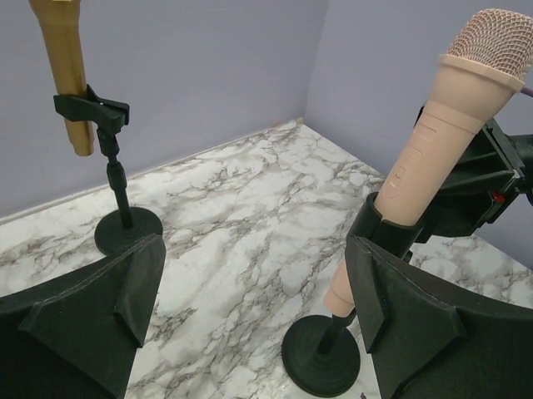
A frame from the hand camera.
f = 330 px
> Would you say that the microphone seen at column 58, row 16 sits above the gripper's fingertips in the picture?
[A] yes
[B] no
[A]
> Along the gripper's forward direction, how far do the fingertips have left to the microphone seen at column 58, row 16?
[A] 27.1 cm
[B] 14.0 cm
[A]
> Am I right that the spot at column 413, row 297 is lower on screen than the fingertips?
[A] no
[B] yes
[B]
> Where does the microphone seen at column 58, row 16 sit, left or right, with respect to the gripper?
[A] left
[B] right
[A]
